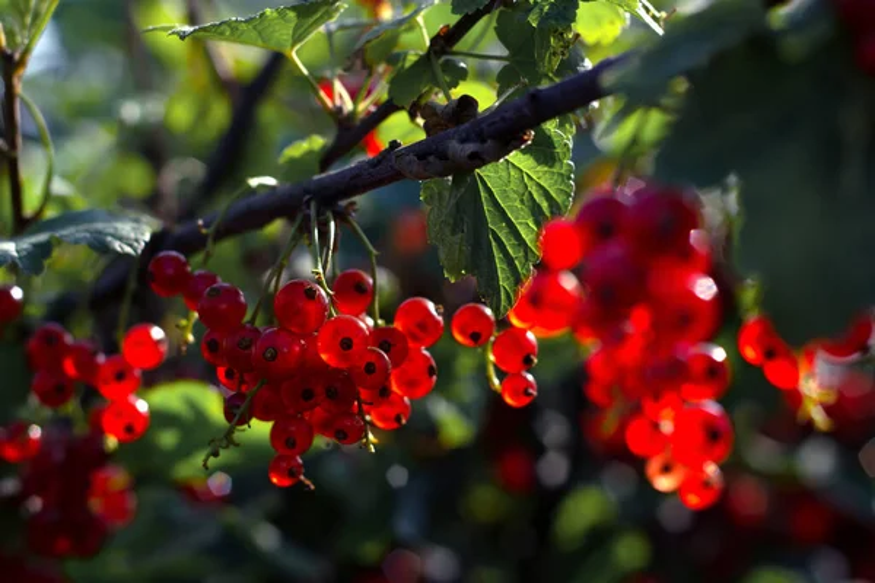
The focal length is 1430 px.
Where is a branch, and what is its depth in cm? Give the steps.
Position in the image: (379, 169)
Opposite edges: (95, 287), (611, 64)
Apparent size = √((611 - 95)² + (287 - 64)²) = 562 px
True size ≈ 8.7 cm
Depth = focal length × true size / apparent size = 1430 × 8.7 / 562 = 22.1 cm
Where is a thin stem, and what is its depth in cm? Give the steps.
Position in the image: (47, 152)
Opposite edges: (24, 92), (41, 214)
Apparent size = √((41 - 24)² + (214 - 92)²) = 123 px
True size ≈ 2.5 cm
Depth = focal length × true size / apparent size = 1430 × 2.5 / 123 = 29.1 cm
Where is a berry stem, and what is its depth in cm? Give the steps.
Position in the image: (372, 267)
Opposite edges: (355, 219), (379, 324)
Apparent size = √((379 - 355)² + (324 - 219)²) = 108 px
True size ≈ 1.8 cm
Depth = focal length × true size / apparent size = 1430 × 1.8 / 108 = 23.8 cm
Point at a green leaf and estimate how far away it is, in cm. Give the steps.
Position in the image: (502, 213)
Opposite edges: (452, 279), (570, 123)
Apparent size = √((570 - 452)² + (279 - 123)²) = 196 px
True size ≈ 3.3 cm
Depth = focal length × true size / apparent size = 1430 × 3.3 / 196 = 24.1 cm
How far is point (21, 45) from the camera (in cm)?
27.9
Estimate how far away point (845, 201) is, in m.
0.171
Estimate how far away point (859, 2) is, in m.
0.175
